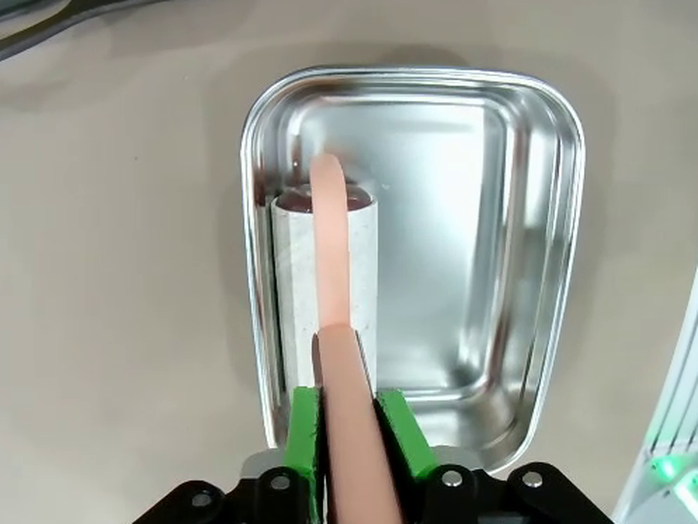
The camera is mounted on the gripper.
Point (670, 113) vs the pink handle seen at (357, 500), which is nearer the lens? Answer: The pink handle seen at (357, 500).
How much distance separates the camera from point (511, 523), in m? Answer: 0.098 m.
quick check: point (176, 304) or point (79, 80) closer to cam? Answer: Point (79, 80).
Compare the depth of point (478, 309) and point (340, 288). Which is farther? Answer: Point (478, 309).
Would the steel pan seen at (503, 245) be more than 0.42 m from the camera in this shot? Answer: No.
